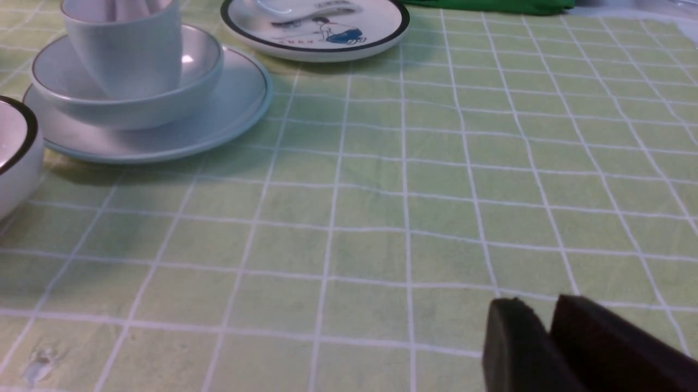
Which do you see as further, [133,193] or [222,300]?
[133,193]

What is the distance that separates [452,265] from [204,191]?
0.168m

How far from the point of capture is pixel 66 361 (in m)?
0.233

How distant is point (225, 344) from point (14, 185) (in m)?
0.140

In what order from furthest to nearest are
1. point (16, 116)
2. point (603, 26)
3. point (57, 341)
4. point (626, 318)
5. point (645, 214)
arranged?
point (603, 26), point (645, 214), point (16, 116), point (626, 318), point (57, 341)

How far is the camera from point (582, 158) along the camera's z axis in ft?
1.259

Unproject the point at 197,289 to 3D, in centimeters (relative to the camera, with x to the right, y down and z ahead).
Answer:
(-8.8, 4.6, 26.9)

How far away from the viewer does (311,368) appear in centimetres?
23.9

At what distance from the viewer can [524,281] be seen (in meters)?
0.288

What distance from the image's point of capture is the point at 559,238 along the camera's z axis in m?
0.317

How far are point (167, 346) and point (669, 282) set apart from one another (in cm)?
28.3

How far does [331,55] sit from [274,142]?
120 mm

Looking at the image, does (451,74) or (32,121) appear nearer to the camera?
(32,121)

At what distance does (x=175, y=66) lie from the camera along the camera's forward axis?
34.5 cm

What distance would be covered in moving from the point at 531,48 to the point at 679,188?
23.1cm

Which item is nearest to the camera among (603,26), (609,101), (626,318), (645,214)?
(626,318)

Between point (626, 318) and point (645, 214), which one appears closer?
point (626, 318)

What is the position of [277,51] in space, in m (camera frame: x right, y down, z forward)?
(-0.072, -0.137, 0.442)

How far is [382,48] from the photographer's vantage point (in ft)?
1.518

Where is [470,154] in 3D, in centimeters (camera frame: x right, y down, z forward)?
(8.6, -3.9, 37.8)

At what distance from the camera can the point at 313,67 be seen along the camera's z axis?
0.463 meters

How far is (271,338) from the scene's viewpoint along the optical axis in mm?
249

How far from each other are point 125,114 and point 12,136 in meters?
0.063
